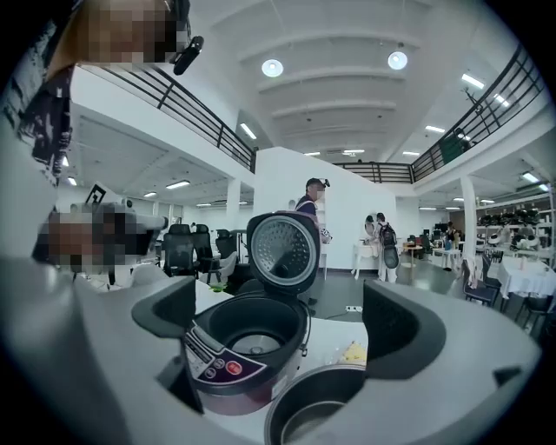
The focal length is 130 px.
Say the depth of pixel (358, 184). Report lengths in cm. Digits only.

308.1

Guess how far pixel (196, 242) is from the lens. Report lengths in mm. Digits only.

2077

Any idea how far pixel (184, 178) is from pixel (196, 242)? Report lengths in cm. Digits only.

270.1

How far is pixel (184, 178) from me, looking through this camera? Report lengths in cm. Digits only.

355.0

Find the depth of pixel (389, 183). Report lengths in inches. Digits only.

153.0

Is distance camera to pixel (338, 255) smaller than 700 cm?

yes

